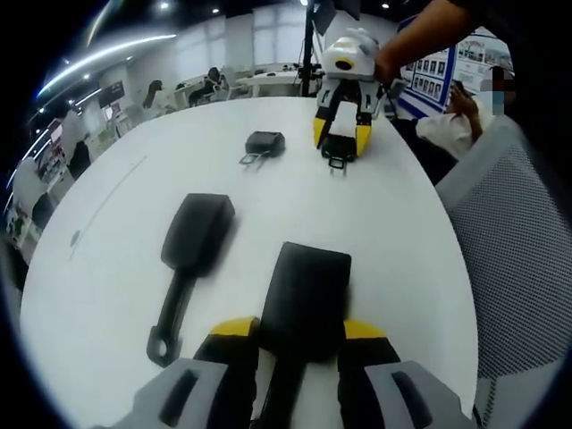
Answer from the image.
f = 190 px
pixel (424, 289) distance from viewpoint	5.6 inches
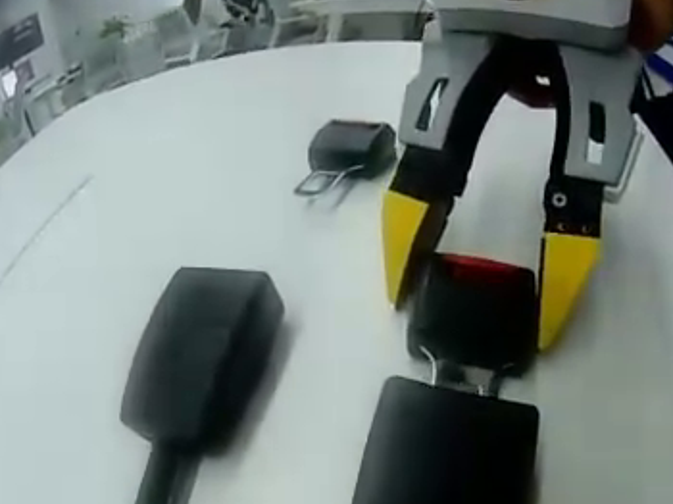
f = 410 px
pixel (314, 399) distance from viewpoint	6.0 inches
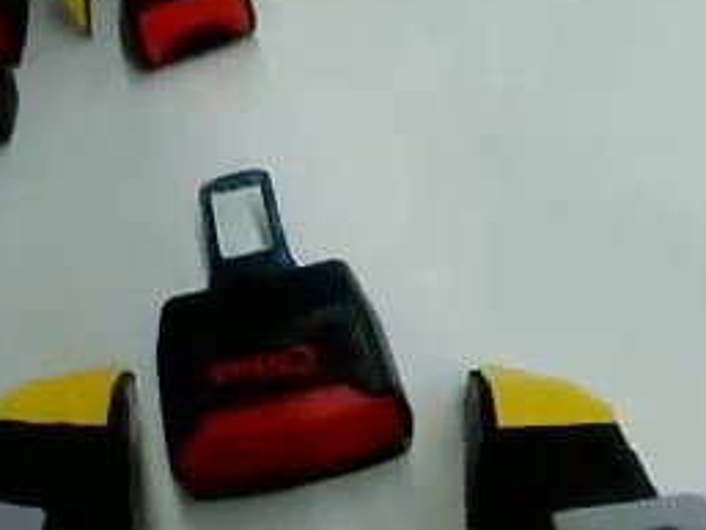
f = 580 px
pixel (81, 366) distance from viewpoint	5.6 inches
